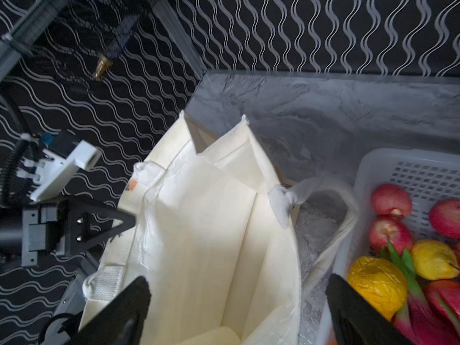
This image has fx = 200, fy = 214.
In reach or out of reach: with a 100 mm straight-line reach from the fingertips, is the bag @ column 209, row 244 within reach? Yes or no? no
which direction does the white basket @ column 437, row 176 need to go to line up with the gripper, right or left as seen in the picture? left
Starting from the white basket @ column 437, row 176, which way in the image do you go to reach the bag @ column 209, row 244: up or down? down
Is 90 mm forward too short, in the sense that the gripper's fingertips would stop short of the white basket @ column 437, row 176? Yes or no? yes
